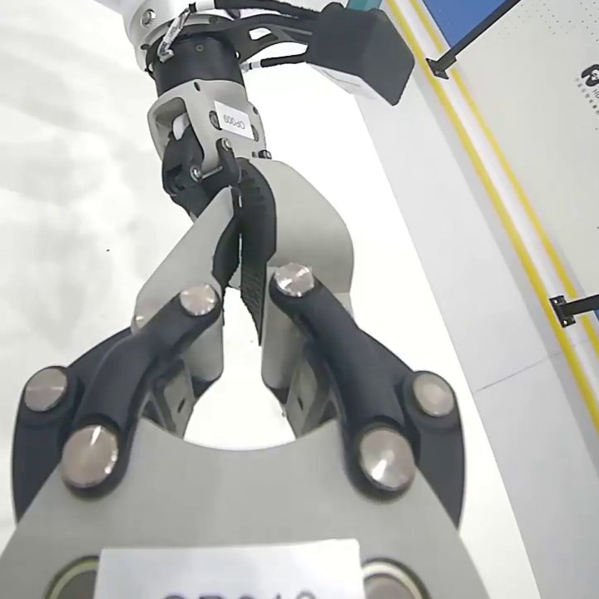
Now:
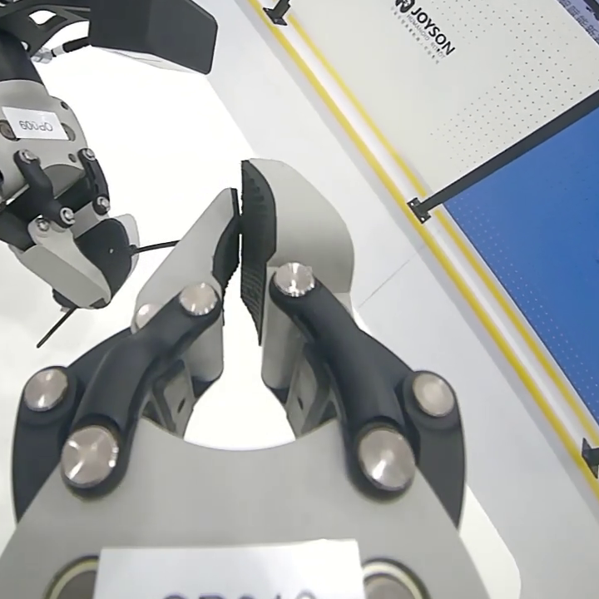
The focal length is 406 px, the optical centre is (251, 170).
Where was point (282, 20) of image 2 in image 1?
[444, 73]
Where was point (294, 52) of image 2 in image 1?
[451, 109]
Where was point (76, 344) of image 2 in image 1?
hidden
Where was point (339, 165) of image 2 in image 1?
[474, 239]
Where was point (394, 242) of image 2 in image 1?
[524, 338]
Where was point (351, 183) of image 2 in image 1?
[484, 262]
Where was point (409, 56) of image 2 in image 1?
[586, 137]
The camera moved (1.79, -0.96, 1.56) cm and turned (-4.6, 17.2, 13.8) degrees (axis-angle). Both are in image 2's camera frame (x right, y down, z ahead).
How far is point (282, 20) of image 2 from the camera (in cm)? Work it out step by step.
Same point in image 1: (444, 73)
Lens distortion: too large to triangulate
Depth ≈ 223.0 cm
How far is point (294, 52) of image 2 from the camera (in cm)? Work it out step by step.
Same point in image 1: (451, 109)
Lens distortion: small
With the camera's turn undone = (451, 109) rotated by (4.6, -17.2, -13.8) degrees = (297, 53)
Disparity in x = 297 - 294 = 3 px, too small to triangulate
Depth ≈ 212.8 cm
